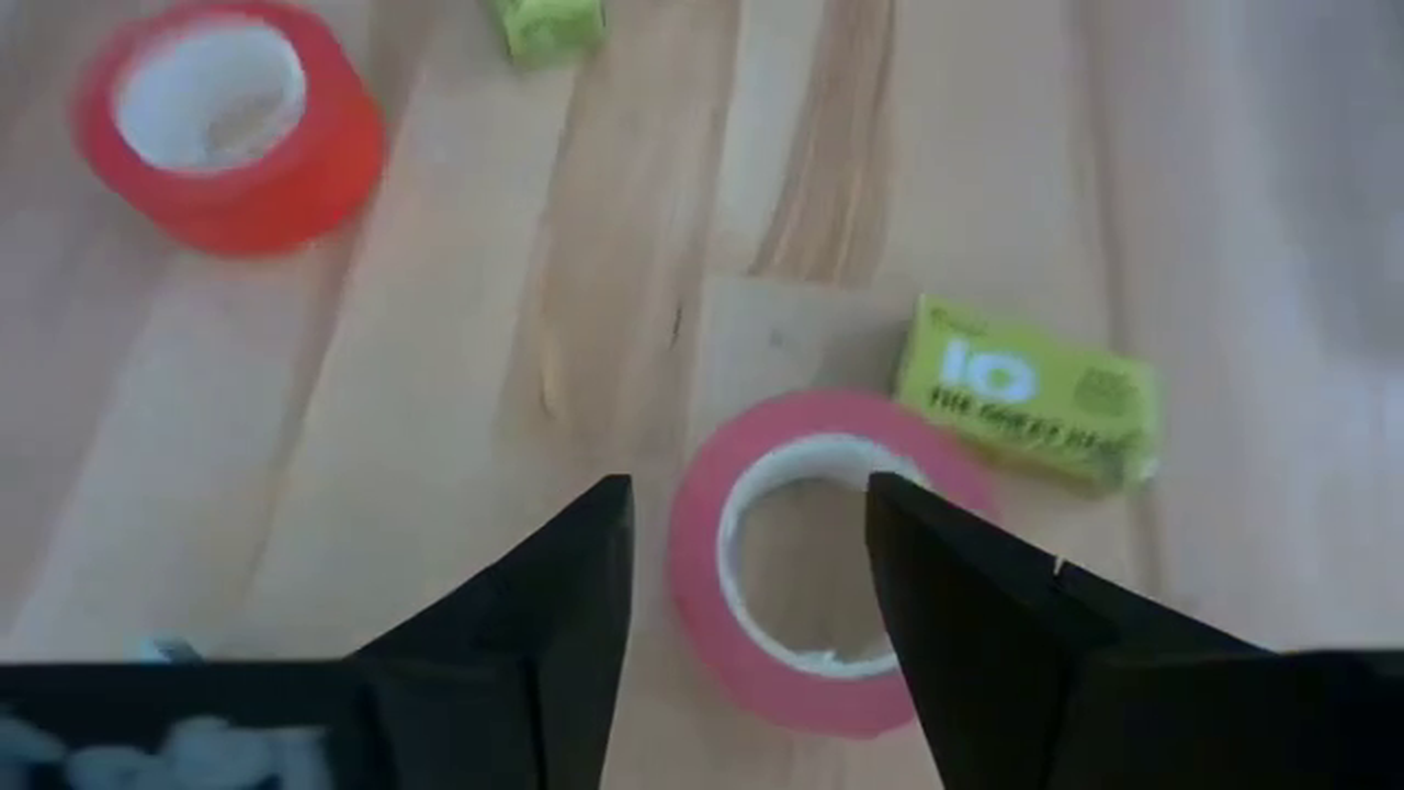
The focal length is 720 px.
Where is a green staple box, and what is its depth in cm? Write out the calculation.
Position in the image: (1032, 393)
Edge pixels: (901, 356), (1157, 435)
Apparent span = √((1157 - 901)² + (435 - 356)²) = 268 px
Actual span ≈ 5.3 cm
Depth = focal length · actual span / apparent span = 720 · 5.3 / 268 = 14.2 cm
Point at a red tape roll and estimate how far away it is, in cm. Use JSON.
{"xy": [801, 558], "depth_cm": 15.0}
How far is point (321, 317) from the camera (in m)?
0.171
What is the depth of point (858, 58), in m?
0.198
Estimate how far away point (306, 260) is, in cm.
17.6
